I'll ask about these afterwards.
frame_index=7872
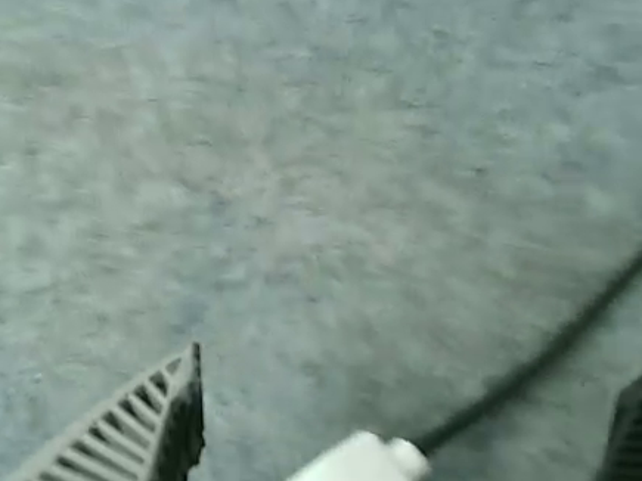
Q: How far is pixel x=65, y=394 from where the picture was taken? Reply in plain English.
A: I'd say 8.4 in.
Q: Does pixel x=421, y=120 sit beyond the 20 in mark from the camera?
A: no
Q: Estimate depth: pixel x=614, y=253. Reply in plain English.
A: It's roughly 9.2 in from the lens.
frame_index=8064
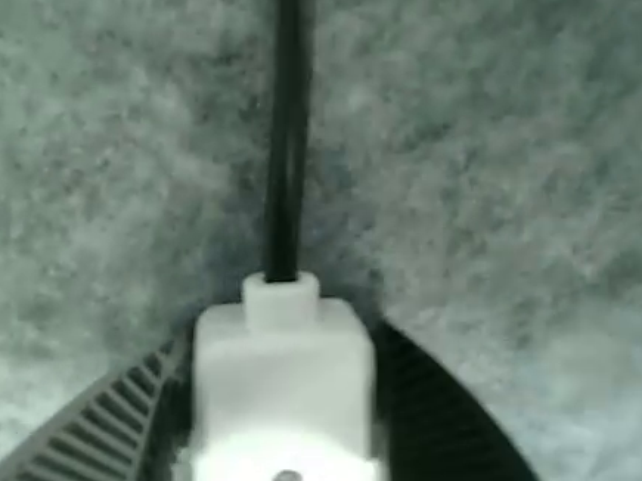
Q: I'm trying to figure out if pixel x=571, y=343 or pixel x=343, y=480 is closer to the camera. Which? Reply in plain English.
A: Pixel x=343, y=480 is in front.
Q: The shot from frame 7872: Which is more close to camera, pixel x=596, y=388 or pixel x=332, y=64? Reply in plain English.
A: Pixel x=596, y=388, by the look of it.
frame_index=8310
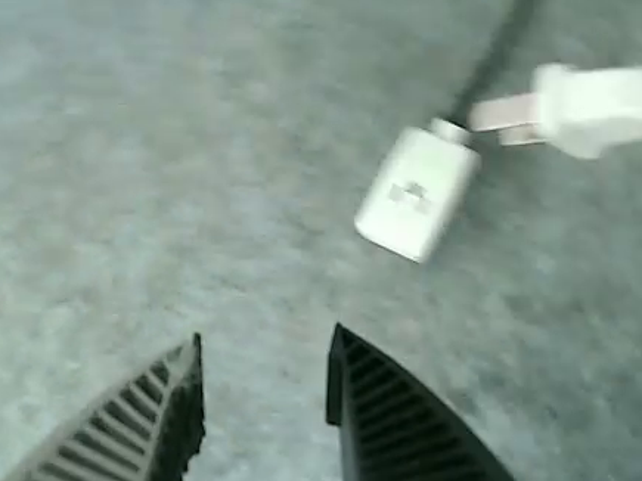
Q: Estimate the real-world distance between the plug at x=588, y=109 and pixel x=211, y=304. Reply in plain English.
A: Roughly 9.3 in in a straight line.
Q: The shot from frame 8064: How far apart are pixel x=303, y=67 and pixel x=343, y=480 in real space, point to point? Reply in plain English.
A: I get 2.5 in.
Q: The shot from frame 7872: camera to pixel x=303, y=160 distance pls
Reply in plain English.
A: That's 9.8 in.
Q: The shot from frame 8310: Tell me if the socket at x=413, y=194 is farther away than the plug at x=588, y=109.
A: yes
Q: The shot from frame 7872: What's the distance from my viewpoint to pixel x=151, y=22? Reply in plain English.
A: 11.0 in or so.
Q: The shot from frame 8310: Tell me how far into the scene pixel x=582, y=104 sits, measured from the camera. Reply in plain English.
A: That's 3.9 in.
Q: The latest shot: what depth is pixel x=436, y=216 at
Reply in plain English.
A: About 10.7 in from the camera.
